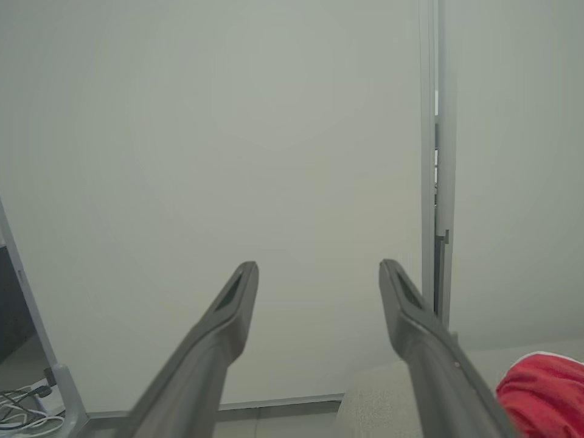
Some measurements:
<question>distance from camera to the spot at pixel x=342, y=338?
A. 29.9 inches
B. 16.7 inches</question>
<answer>A.</answer>
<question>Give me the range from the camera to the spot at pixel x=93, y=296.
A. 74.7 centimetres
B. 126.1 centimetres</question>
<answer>A.</answer>
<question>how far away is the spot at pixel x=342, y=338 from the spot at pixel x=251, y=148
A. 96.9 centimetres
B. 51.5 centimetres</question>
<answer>B.</answer>
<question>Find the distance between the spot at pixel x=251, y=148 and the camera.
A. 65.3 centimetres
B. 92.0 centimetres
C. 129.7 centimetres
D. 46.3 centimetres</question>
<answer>A.</answer>
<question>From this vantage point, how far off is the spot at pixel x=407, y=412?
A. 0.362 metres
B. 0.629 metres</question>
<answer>A.</answer>
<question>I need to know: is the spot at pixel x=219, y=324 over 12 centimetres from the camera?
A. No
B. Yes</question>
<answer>A.</answer>
